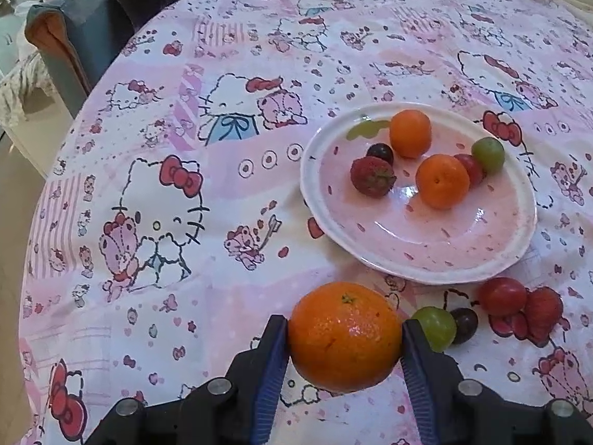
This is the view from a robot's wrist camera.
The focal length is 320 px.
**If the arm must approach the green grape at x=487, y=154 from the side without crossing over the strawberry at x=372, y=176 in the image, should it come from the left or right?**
right

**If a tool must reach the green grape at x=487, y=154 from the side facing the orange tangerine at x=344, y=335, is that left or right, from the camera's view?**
left

